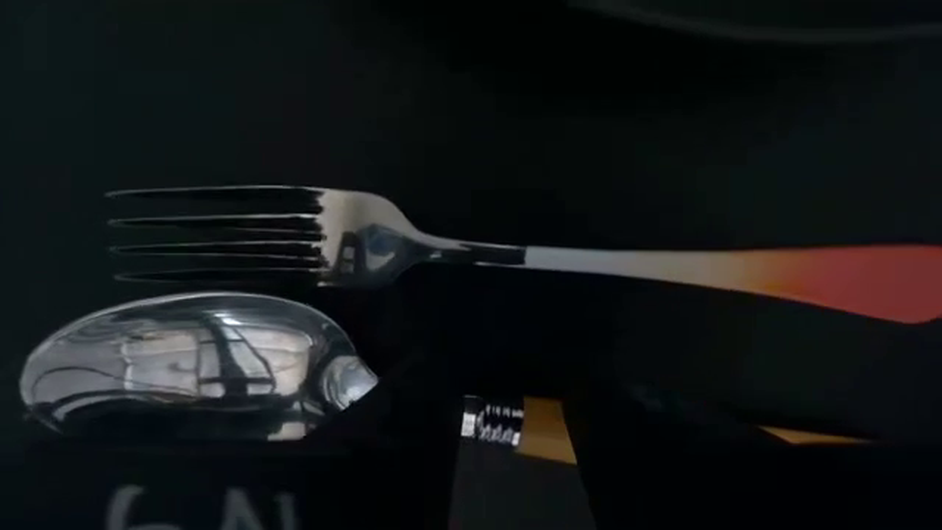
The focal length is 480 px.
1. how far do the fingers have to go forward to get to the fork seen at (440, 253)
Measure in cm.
0.5 centimetres
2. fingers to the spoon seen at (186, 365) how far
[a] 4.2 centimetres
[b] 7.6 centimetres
[b] 7.6 centimetres
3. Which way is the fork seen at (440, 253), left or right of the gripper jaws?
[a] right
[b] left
[b] left
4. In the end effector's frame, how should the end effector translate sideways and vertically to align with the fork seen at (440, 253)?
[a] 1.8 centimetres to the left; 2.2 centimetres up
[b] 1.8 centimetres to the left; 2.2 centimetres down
[a] 1.8 centimetres to the left; 2.2 centimetres up
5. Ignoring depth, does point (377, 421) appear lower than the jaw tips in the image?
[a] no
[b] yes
[b] yes
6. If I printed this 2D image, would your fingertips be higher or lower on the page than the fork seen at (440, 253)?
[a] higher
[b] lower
[b] lower
